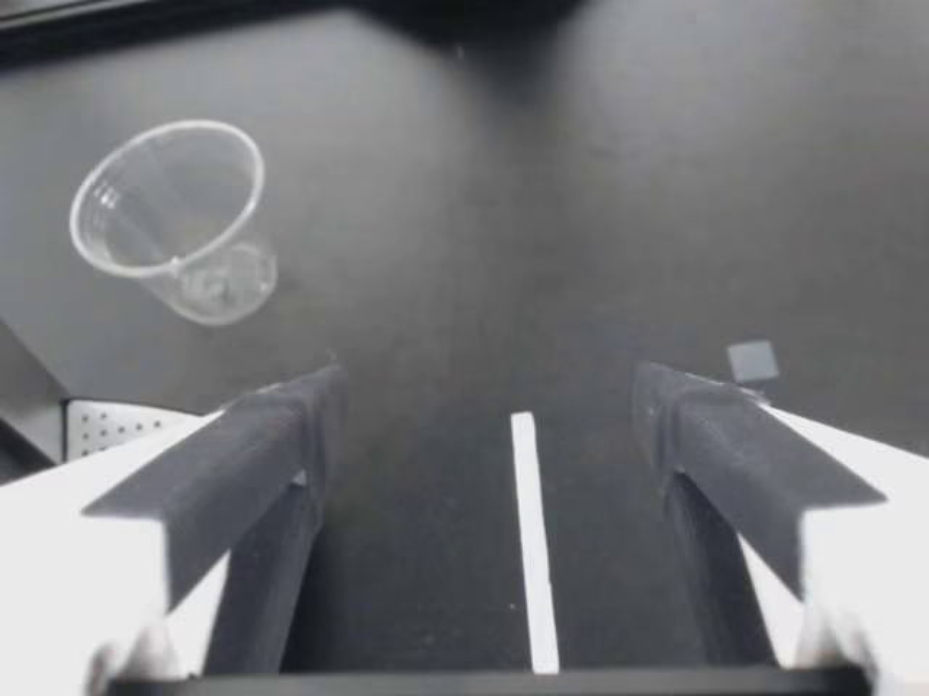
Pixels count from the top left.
What gripper opening do I need for the cup? No need to be exact. around 8 centimeters
Where along the depth axis is the cup, counting from the camera? No need to be exact. around 47 centimeters
